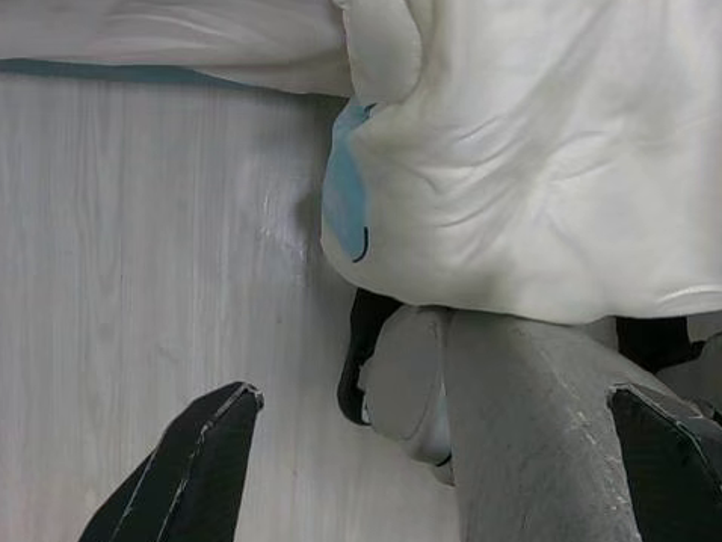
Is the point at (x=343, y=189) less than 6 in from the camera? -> Nope
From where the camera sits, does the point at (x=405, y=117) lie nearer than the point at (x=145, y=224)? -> Yep
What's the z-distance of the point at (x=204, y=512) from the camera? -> 3.3 in
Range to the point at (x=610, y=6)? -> 7.1 in
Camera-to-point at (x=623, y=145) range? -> 8.6 in
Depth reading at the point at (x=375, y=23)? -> 8.0 in
